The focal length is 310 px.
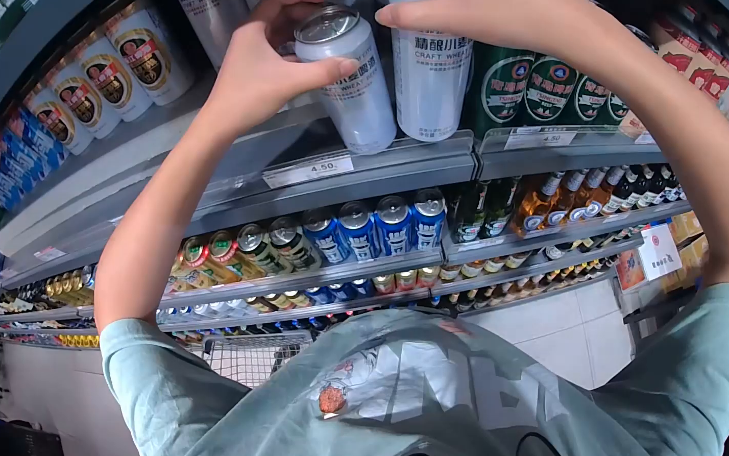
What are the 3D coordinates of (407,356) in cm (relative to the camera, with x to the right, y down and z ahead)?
(4.5, 13.6, 31.1)

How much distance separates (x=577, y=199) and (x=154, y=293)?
0.747 meters

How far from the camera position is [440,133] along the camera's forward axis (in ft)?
0.938

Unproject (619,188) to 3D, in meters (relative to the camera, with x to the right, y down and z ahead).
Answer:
(0.589, -0.102, 0.543)

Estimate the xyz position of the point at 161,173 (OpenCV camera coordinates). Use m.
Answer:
(-0.162, -0.046, 0.210)

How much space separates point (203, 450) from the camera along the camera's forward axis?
174mm

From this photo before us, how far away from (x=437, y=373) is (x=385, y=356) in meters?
0.061

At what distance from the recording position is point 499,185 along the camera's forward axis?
1.632 feet

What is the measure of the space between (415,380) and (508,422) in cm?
10.2

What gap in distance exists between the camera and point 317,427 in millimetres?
214

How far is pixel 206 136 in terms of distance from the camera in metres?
0.205

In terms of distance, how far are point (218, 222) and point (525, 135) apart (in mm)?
386

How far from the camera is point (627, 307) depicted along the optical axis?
1204 mm

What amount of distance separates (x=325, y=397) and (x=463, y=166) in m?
0.292

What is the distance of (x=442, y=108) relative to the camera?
272 millimetres

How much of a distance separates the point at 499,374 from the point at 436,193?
342 millimetres

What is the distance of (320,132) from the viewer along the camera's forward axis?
0.407 meters

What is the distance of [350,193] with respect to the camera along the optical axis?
1.203ft
